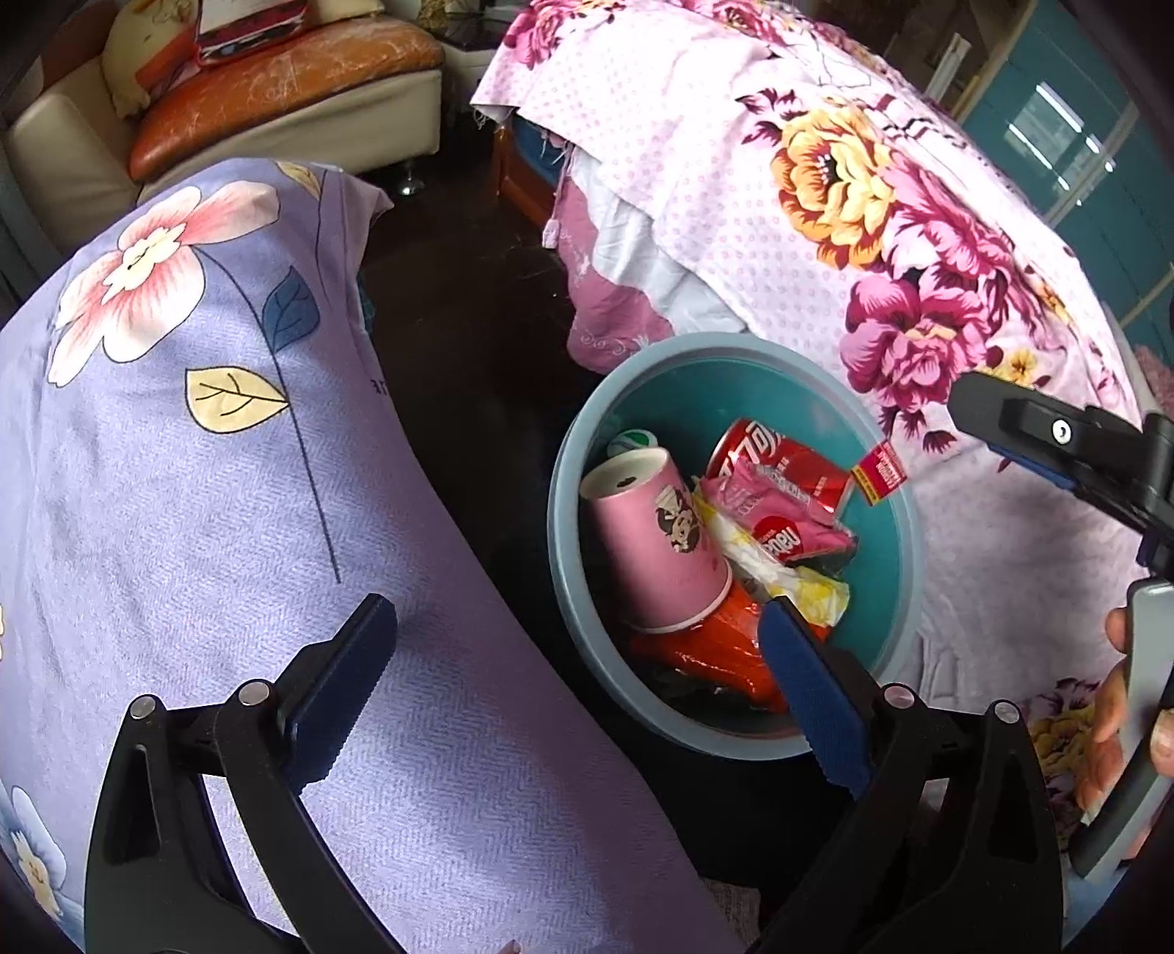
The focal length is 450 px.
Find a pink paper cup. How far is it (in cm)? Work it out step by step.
Pixel: (670, 571)
Edge pixels: (626, 452), (689, 625)
Apparent size = √((689 - 626)² + (625 - 452)²) = 184 px
Real size ≈ 10.1 cm
Depth = focal length × real size / apparent size = 450 × 10.1 / 184 = 24.7 cm
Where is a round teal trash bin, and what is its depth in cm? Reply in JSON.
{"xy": [687, 385], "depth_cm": 26.7}
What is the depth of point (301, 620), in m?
0.109
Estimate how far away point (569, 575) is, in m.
0.183
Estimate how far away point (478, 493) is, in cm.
68.0
